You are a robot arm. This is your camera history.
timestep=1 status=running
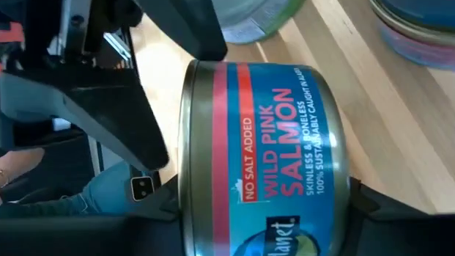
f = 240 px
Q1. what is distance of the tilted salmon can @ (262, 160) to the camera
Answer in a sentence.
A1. Seen from the camera, the tilted salmon can @ (262, 160) lies at a depth of 63 millimetres.

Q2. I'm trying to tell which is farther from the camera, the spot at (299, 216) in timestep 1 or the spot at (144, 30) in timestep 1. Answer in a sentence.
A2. Of the spot at (299, 216) in timestep 1 and the spot at (144, 30) in timestep 1, the more remote from the camera is the spot at (144, 30) in timestep 1.

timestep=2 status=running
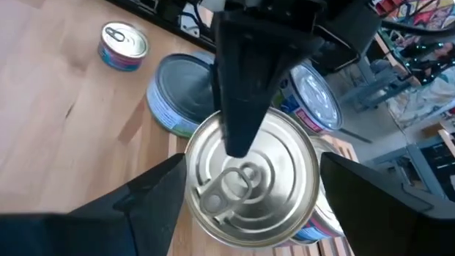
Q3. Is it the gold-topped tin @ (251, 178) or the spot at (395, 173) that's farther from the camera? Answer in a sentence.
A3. Of the pair the gold-topped tin @ (251, 178) and the spot at (395, 173), the one farther out is the spot at (395, 173).

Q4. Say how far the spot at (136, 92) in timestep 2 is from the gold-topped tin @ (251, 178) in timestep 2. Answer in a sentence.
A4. The spot at (136, 92) in timestep 2 and the gold-topped tin @ (251, 178) in timestep 2 are 361 millimetres apart.

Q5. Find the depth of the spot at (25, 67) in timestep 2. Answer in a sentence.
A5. The spot at (25, 67) in timestep 2 appears at a camera distance of 345 millimetres.

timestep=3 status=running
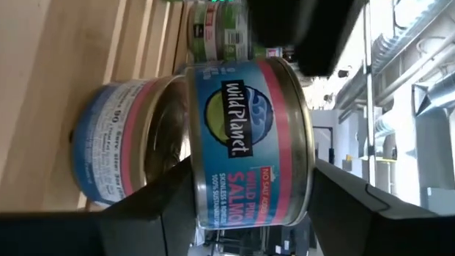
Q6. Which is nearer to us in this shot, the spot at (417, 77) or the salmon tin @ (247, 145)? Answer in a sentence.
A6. Of the spot at (417, 77) and the salmon tin @ (247, 145), the shallower in depth is the salmon tin @ (247, 145).

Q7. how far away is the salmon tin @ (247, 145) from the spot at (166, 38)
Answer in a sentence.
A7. The distance separating the spot at (166, 38) and the salmon tin @ (247, 145) is roughly 157 millimetres.

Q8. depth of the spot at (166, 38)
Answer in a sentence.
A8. Measured from the camera, the spot at (166, 38) is 204 millimetres away.

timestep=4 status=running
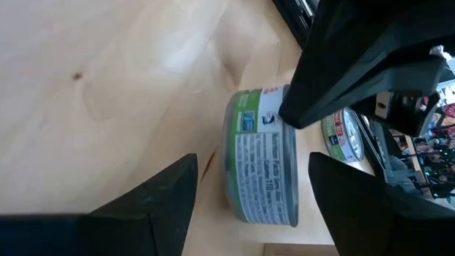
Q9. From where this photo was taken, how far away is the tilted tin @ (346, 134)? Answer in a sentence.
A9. The distance between the camera and the tilted tin @ (346, 134) comes out to 330 millimetres.

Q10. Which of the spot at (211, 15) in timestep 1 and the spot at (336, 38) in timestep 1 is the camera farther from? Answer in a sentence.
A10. Between the spot at (211, 15) in timestep 1 and the spot at (336, 38) in timestep 1, the greater distance from the camera belongs to the spot at (336, 38) in timestep 1.

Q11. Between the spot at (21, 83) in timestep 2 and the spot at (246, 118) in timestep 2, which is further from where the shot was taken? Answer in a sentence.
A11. Between the spot at (246, 118) in timestep 2 and the spot at (21, 83) in timestep 2, the greater distance from the camera belongs to the spot at (21, 83) in timestep 2.

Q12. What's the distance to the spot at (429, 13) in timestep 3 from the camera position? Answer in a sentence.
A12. The spot at (429, 13) in timestep 3 sits 2940 millimetres from the camera.

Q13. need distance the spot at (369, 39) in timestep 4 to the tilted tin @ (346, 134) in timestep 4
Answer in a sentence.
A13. The distance of the spot at (369, 39) in timestep 4 from the tilted tin @ (346, 134) in timestep 4 is about 248 millimetres.

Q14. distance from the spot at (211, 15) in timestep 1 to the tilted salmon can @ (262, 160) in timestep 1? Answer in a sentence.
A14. The Euclidean distance from the spot at (211, 15) in timestep 1 to the tilted salmon can @ (262, 160) in timestep 1 measures 44 millimetres.

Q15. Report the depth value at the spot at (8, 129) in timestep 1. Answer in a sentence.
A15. Relative to the camera, the spot at (8, 129) in timestep 1 sits at a depth of 125 millimetres.

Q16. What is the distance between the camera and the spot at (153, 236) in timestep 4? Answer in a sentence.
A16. From the lens, the spot at (153, 236) in timestep 4 is about 62 millimetres away.

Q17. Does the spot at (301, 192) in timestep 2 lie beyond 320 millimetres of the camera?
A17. No

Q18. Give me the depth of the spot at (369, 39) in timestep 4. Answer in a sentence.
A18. From where the picture was taken, the spot at (369, 39) in timestep 4 is about 109 millimetres away.

